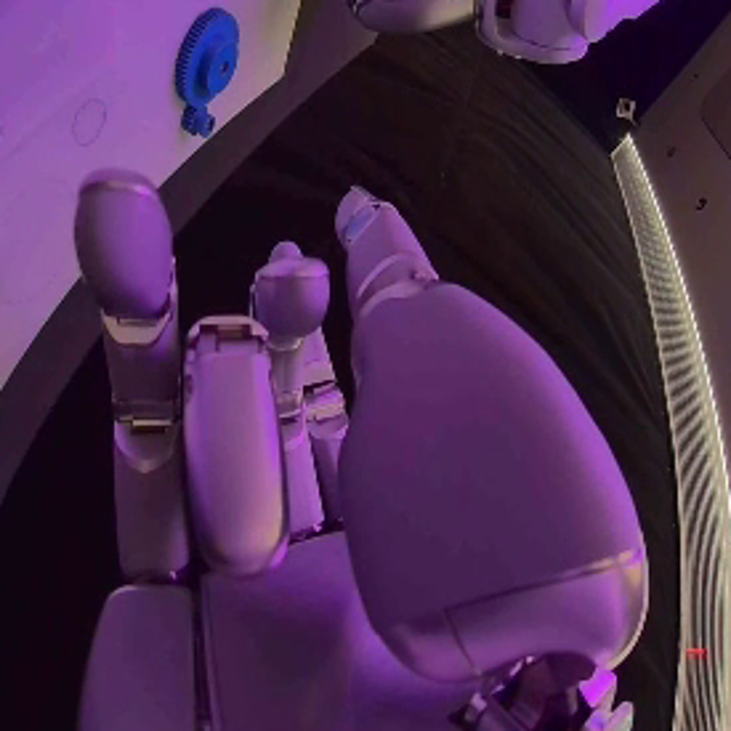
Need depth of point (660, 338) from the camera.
Roughly 56 in.
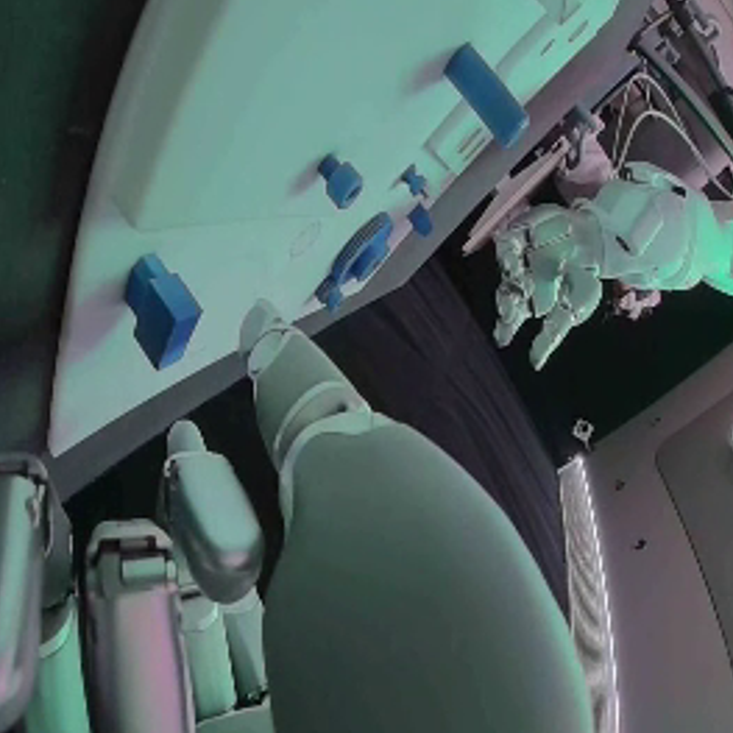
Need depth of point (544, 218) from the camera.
Roughly 15 in.
